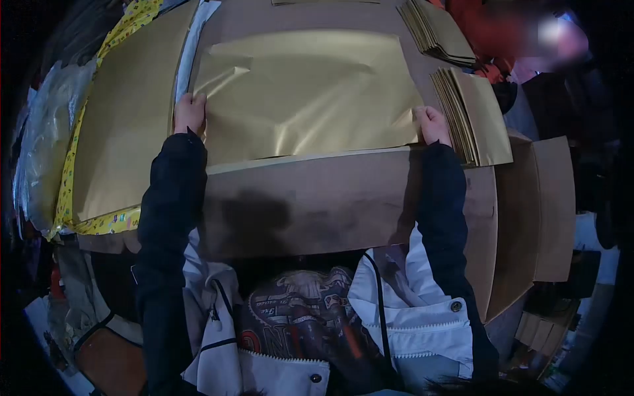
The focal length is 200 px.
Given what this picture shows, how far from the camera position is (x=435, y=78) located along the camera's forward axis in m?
0.386

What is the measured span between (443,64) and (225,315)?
0.708 m

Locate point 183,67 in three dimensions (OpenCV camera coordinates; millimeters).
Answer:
(-316, -311, 326)

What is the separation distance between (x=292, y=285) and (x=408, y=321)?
16.4 cm

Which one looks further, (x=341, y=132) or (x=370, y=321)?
(x=341, y=132)

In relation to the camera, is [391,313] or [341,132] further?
[341,132]

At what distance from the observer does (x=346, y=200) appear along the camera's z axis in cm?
37.6

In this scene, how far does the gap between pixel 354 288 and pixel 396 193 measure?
21.8 centimetres

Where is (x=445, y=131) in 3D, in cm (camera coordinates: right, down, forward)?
(24.5, -12.7, 31.5)

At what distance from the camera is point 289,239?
368 millimetres

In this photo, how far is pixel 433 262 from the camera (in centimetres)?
26.3

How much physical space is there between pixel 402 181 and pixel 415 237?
120 mm

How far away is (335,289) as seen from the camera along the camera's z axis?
0.806ft

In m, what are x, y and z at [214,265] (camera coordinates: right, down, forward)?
(-0.205, 0.134, 0.354)

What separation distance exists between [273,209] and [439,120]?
1.192 ft

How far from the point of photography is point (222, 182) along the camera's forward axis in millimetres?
358

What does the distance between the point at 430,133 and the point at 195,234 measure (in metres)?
0.441

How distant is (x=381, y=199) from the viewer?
1.246 ft

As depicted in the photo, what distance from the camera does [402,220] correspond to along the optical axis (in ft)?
1.251

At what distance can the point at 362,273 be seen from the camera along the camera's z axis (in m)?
0.279
